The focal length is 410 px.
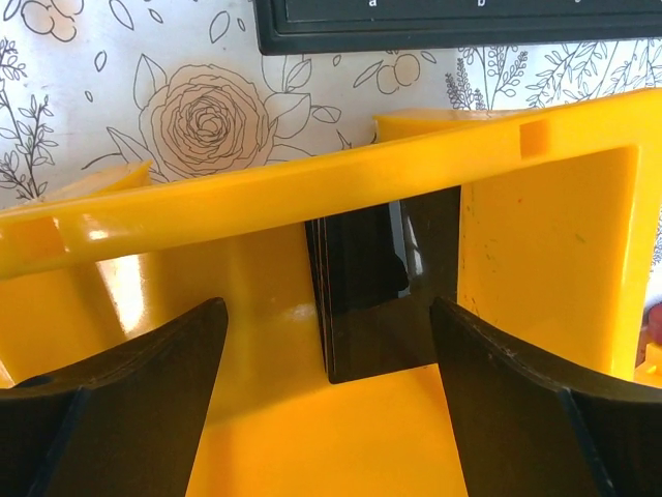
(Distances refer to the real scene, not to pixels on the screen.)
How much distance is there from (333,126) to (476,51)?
0.200ft

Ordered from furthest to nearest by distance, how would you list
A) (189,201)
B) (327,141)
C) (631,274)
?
(327,141), (631,274), (189,201)

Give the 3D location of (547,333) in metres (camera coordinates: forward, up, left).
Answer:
(0.124, -0.025, -0.067)

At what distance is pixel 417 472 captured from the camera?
0.446 feet

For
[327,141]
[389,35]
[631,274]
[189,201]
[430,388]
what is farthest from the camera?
[430,388]

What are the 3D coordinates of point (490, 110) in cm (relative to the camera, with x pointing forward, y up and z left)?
(15.7, 5.5, -6.2)

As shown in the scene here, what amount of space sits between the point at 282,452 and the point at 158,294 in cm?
7.5

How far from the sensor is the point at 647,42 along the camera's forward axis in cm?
16.7

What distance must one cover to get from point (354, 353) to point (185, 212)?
0.118m

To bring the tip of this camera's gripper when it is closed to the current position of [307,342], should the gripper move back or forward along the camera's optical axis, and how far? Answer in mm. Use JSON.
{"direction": "forward", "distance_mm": 19}

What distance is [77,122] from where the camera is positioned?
0.124m

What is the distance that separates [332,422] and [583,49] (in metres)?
0.179

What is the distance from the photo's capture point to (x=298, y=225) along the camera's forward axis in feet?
0.498

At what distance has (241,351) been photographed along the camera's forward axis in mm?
162

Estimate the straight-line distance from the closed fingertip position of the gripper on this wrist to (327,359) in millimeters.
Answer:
30

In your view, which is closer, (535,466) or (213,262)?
(535,466)

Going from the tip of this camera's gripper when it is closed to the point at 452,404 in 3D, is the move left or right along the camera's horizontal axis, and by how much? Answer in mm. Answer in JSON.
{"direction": "right", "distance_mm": 38}

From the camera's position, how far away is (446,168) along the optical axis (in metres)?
0.074

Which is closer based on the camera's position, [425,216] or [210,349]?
[210,349]

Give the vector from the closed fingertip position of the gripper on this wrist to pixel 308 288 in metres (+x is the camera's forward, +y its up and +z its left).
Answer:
(0.012, 0.006, 0.008)

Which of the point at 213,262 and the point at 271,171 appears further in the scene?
the point at 213,262

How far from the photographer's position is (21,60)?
0.380 ft

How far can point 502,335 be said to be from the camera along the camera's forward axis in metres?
0.104

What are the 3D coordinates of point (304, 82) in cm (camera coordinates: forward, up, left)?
(13.7, 5.8, 0.9)

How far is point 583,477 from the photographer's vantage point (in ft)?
0.203

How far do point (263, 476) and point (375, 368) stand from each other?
0.199 ft

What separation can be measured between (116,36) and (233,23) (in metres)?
0.035
